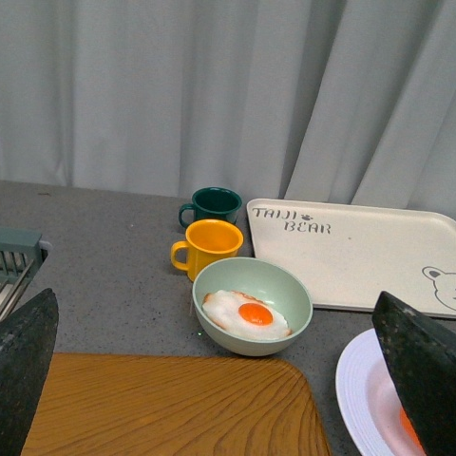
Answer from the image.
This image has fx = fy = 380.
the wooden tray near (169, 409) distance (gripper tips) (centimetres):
29.2
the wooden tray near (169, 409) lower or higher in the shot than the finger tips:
lower
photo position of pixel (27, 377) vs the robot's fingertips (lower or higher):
lower
